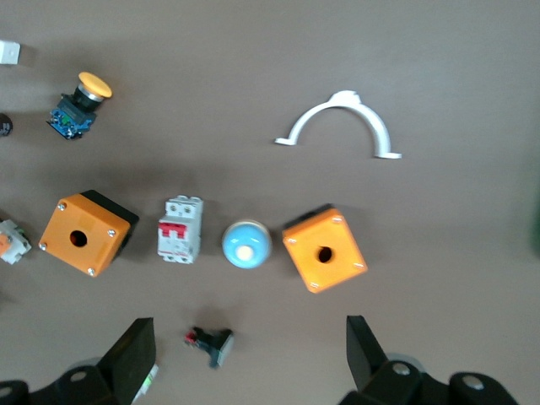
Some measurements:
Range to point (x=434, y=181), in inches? 16.8 inches
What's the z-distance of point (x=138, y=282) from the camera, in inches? 18.4 inches
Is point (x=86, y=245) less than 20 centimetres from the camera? no
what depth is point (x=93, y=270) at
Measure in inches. 15.4 inches
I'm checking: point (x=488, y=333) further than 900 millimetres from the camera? no
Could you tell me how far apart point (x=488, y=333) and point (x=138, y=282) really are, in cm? 51.5 centimetres
